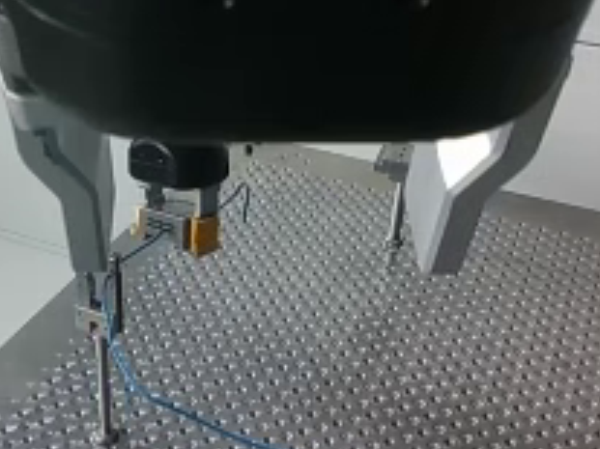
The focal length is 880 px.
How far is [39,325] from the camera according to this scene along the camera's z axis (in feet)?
2.466

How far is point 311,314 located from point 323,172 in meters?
0.267

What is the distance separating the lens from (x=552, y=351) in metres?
0.783

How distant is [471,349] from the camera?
0.776 meters

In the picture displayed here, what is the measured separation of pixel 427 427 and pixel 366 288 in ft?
0.584

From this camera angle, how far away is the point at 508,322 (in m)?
0.813

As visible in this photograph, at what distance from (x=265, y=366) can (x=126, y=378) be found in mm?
115

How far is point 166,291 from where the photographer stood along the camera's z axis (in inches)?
31.80

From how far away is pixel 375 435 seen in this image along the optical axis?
2.230 feet

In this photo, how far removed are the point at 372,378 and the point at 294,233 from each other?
22.2 centimetres

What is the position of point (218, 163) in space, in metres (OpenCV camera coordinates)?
(-0.061, -0.046, 0.665)

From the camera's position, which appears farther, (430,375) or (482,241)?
(482,241)

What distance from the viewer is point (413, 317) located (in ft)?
2.654

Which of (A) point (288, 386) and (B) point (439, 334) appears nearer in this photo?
(A) point (288, 386)

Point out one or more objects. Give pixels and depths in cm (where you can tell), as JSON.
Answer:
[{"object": "post", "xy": [102, 357], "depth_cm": 60.9}, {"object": "cable", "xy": [256, 444]}]

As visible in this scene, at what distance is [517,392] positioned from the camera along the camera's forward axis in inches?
29.00

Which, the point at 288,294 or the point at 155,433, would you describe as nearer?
the point at 155,433

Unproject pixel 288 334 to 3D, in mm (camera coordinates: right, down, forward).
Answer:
(-10, 96, 772)
